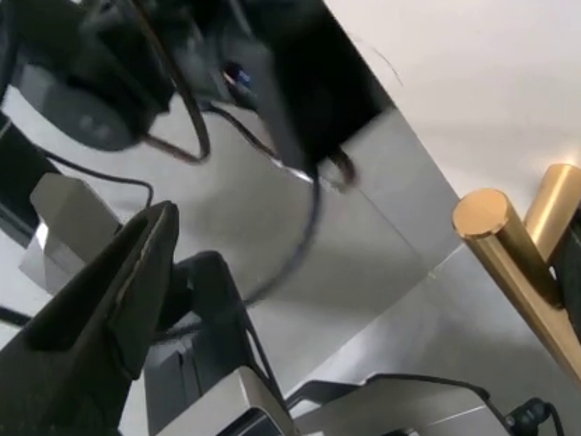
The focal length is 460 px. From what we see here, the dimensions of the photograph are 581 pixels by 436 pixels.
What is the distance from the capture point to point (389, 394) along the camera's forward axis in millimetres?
747

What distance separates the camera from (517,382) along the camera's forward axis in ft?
2.384

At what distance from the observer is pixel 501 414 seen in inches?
27.22

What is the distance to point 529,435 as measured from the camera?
2.188 feet

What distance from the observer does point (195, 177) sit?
73.2cm

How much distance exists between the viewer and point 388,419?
0.718 metres

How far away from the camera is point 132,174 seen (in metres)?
0.705

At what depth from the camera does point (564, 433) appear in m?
0.641

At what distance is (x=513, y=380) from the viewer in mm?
734
